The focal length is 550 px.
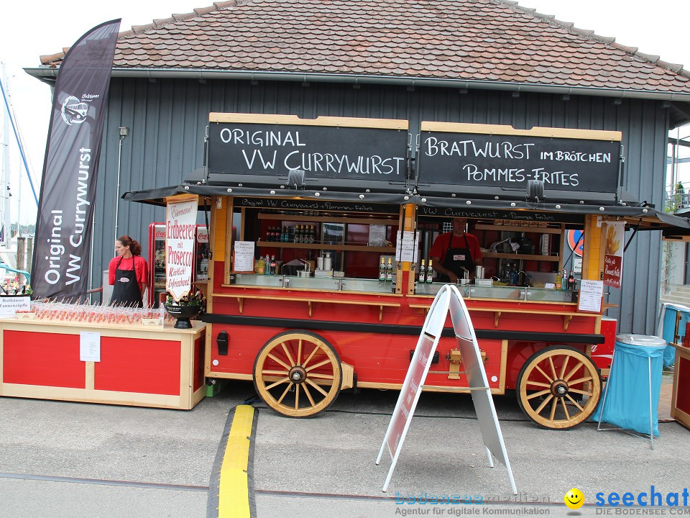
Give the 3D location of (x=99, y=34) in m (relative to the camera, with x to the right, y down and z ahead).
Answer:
(-3.13, -2.86, 6.97)

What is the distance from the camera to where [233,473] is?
13.9 feet

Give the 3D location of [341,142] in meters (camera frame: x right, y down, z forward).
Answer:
(-0.03, -1.23, 5.82)

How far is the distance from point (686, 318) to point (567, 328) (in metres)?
4.52

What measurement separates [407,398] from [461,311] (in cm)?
80

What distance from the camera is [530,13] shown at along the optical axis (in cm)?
1058

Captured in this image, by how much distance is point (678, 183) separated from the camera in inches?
966

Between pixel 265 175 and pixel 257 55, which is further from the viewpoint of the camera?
pixel 257 55

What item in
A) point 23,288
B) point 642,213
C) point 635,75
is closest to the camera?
point 642,213

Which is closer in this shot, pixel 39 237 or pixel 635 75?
pixel 39 237

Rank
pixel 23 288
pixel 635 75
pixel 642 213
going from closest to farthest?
1. pixel 642 213
2. pixel 23 288
3. pixel 635 75

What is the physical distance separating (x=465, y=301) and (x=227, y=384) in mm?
3087

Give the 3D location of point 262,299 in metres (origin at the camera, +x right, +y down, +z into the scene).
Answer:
(-0.89, 0.44, 5.91)

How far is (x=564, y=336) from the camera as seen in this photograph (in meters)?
5.76

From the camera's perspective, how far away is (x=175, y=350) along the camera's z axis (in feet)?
18.9

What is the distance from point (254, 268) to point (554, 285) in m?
3.45

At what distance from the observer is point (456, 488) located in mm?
4152

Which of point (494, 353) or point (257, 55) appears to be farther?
point (257, 55)

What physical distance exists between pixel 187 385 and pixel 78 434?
1.13 m

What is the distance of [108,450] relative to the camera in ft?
15.1

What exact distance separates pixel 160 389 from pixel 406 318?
271 centimetres

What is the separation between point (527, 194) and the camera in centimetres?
559

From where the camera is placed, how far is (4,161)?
2026cm
